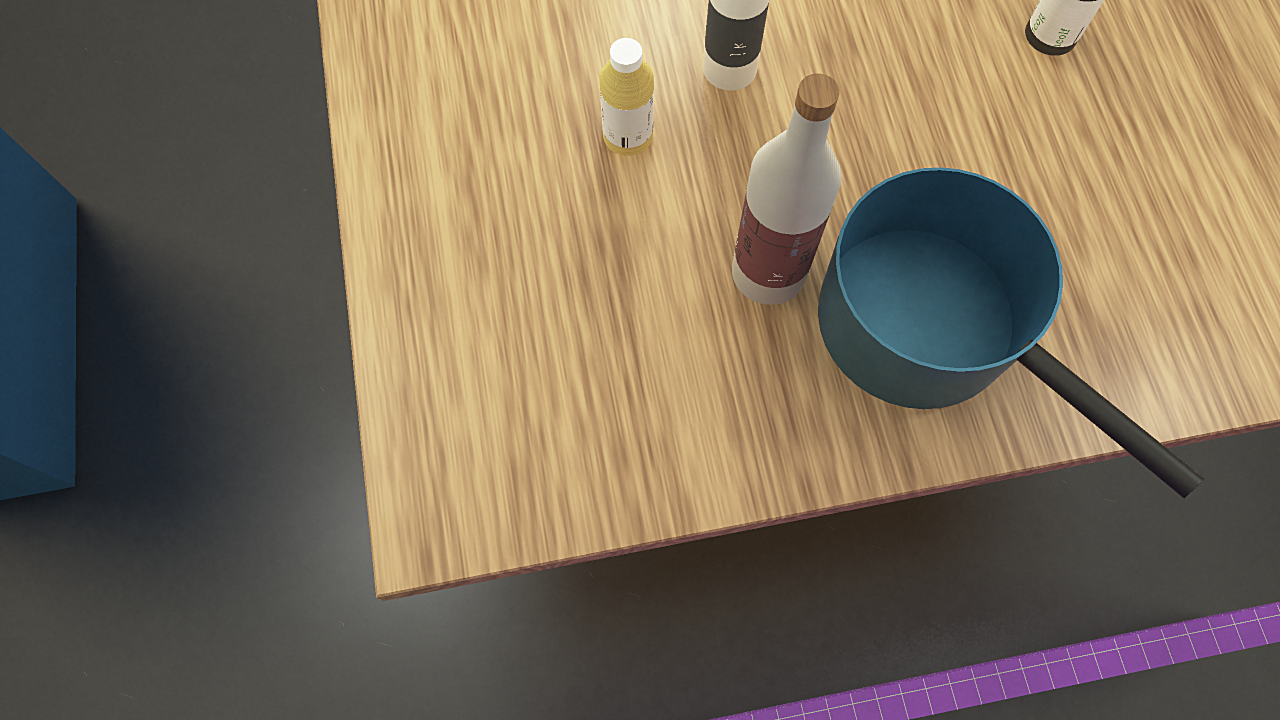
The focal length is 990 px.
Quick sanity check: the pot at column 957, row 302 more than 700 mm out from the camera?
Yes.
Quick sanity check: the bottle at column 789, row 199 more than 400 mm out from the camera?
Yes.
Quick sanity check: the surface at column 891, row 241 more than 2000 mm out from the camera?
No.
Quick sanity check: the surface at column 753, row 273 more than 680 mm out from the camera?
Yes.
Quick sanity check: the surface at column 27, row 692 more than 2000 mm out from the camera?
No.
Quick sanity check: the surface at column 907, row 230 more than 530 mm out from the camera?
Yes.
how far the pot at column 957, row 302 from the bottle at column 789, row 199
Around 274 mm.
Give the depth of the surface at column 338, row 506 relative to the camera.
About 1555 mm from the camera.
